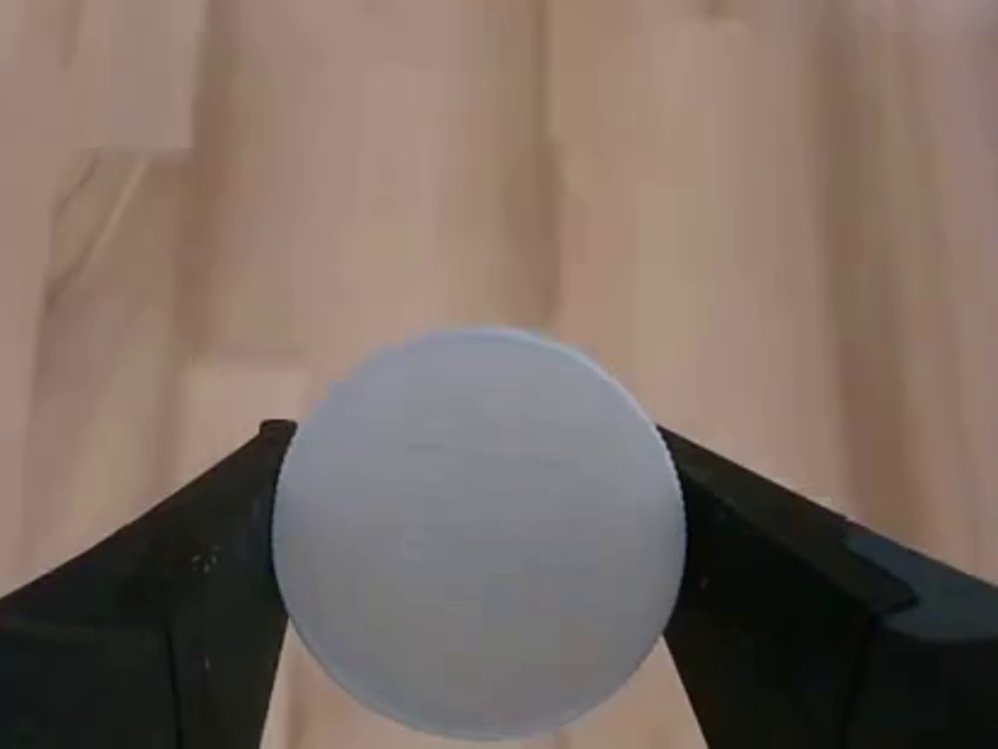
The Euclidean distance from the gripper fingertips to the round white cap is 2.6cm.
